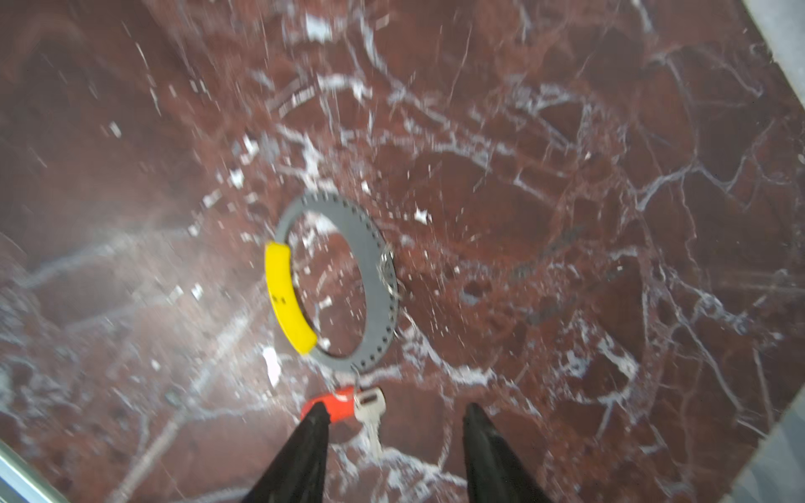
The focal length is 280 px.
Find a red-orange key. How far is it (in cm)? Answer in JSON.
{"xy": [339, 404], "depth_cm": 22.1}
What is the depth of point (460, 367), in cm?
23.8
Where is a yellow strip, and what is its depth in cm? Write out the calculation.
Location: (300, 334)
Endpoints: (271, 243), (304, 354)
Apparent size = √((304 - 271)² + (354 - 243)²) = 116 px
Real size ≈ 8.3 cm
Distance from the camera = focal length · real size / apparent size = 280 · 8.3 / 116 = 20.0 cm
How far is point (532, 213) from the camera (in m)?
0.249
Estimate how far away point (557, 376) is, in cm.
25.3
